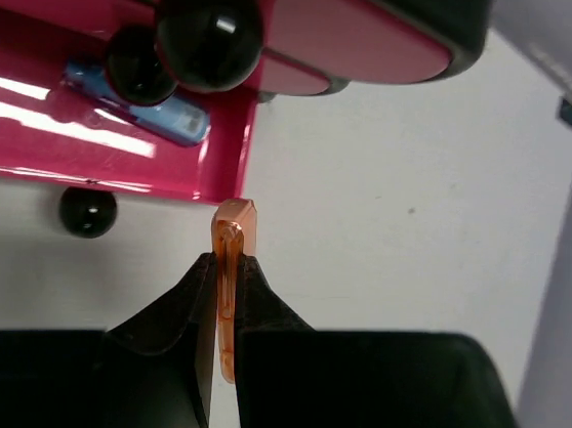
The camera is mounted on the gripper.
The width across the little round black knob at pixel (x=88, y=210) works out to 2.8 cm.
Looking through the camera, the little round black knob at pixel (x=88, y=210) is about 20.5 cm away.
